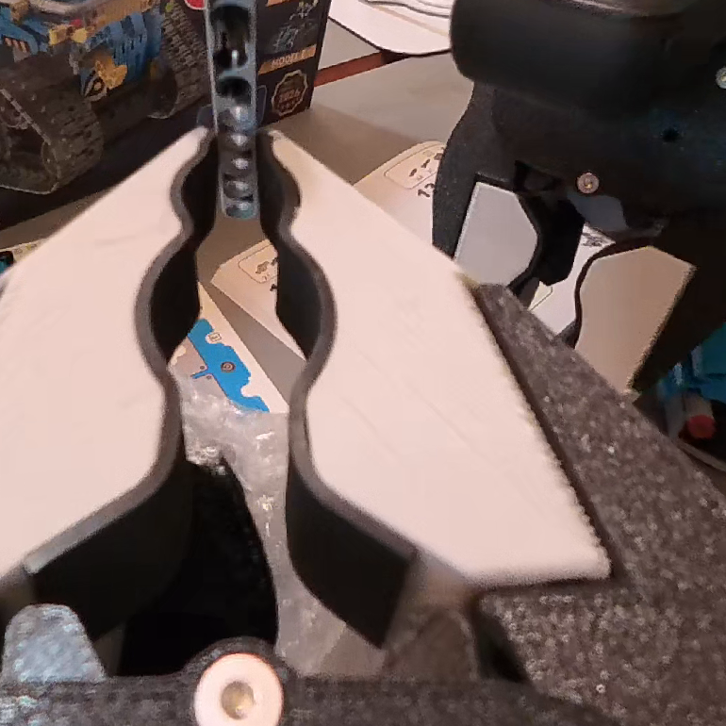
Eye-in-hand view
Prompt: What is the depth value of the point at column 313, row 345 in millimeters?
Response: 101

Prompt: I want to know how far the point at column 276, row 615 is from the camera. (in millimeters)
Response: 207

Prompt: Find the distance between the point at column 445, row 485 and the camera. (in millimeters)
Response: 76

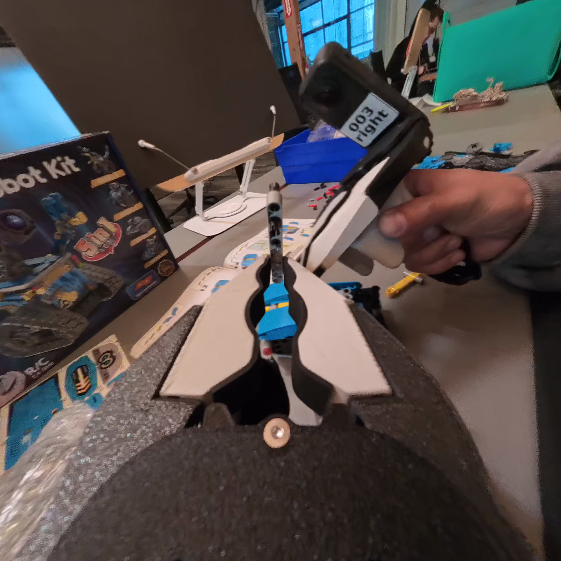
Prompt: What is the depth value of the point at column 348, row 261 in millimeters?
Response: 181

Prompt: I want to know how far the point at column 230, row 45 is from the camera. (in millimeters)
Response: 481

Prompt: Find the distance between the point at column 38, row 307 and the camera. (in millimeters)
Response: 283

